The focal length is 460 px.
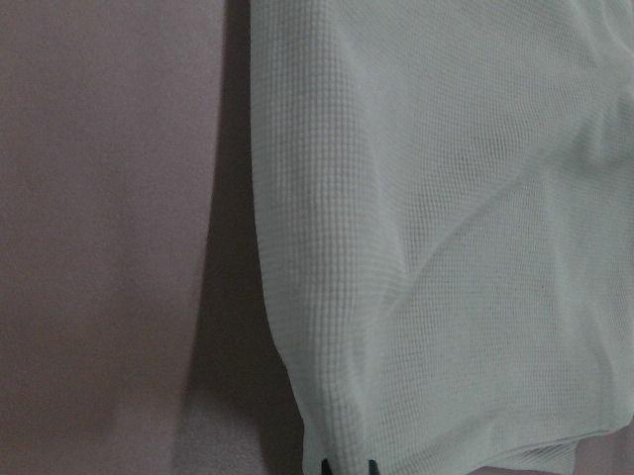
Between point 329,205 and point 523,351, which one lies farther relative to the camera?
point 523,351

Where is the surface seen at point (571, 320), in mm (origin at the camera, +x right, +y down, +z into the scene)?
(147, 46, 267)

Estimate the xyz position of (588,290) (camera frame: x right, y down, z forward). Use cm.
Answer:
(16.5, 3.1, 28.0)

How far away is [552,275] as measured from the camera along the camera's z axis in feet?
0.841

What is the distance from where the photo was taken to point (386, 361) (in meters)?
0.187

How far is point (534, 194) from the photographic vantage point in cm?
24.8

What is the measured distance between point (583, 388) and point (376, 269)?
0.196m

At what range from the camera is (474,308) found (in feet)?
0.723

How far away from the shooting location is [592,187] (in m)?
0.283

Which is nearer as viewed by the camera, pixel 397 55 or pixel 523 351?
pixel 397 55

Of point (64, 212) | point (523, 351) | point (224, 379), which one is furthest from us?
point (523, 351)

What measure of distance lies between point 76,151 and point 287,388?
0.347ft

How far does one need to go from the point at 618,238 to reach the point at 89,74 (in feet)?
1.032

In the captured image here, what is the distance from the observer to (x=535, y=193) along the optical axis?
0.817 feet

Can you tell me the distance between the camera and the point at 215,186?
15.5 centimetres

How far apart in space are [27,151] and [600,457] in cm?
34.1

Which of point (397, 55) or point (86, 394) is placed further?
point (397, 55)

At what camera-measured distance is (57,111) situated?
0.429 feet

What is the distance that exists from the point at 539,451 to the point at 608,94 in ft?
0.711

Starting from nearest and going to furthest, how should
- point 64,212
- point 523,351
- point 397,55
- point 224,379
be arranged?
point 64,212, point 224,379, point 397,55, point 523,351

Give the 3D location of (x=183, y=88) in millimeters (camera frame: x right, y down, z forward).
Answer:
(-44, -49, 150)

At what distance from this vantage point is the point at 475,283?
0.725 ft

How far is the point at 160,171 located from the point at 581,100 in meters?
0.241
